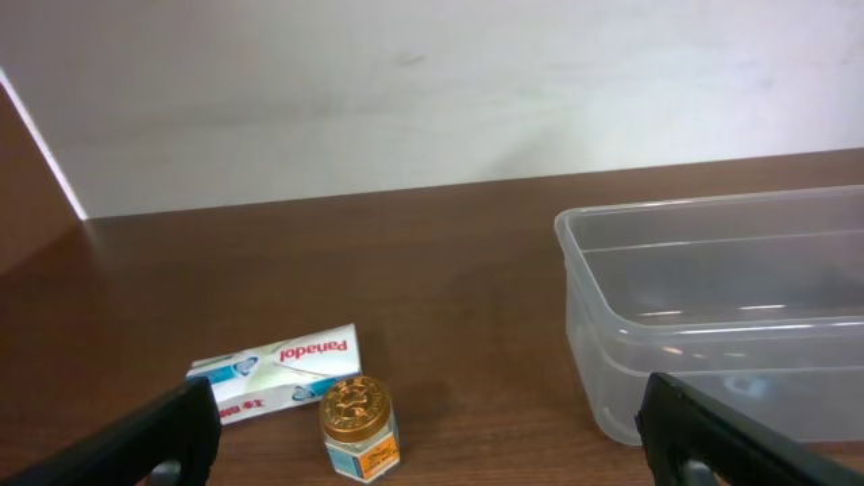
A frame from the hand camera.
How distant is the small gold-lidded jar at column 359, row 425 from the gripper fingertips?
(A) 277 mm
(B) 157 mm
-> B
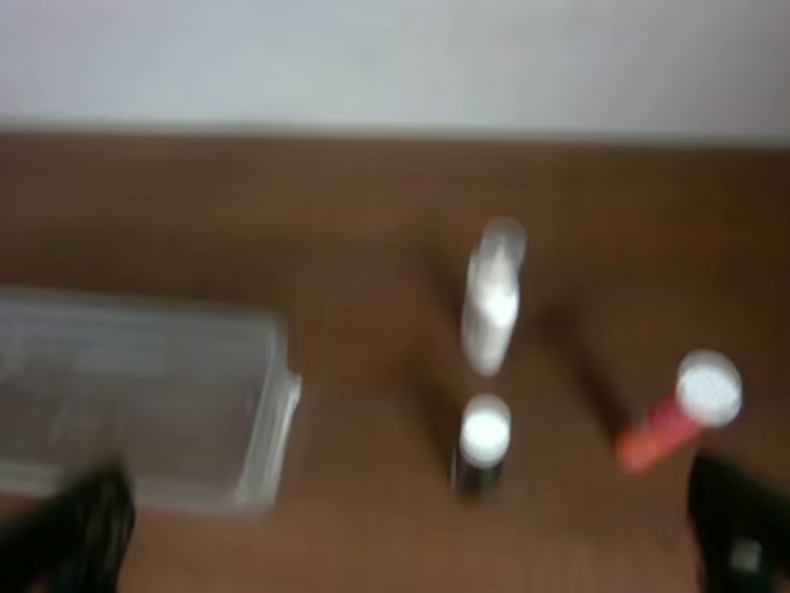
How distant is the dark bottle at column 484, row 445 from the gripper fingertips?
(A) 446 mm
(B) 816 mm
(C) 244 mm
(D) 1493 mm
-> C
